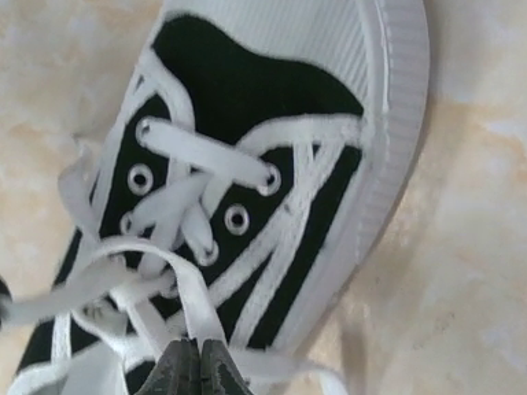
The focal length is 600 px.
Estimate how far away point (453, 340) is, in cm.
20.3
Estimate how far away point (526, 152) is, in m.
0.186
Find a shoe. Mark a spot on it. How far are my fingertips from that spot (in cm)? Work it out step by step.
Where the fingertips would meet: pixel (198, 352), depth ≈ 14.9 cm
Shoe: pixel (232, 198), depth ≈ 18.6 cm
Forward = object depth - fingertip depth = 18.6 - 14.9 = 3.7 cm
Right of the fingertips ≈ 1.0 cm
Down from the fingertips ≈ -4.3 cm
Straight-line distance = √(forward² + right² + down²) = √(3.7² + 1.0² + (-4.3)²) = 5.8 cm
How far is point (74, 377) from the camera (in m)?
0.196
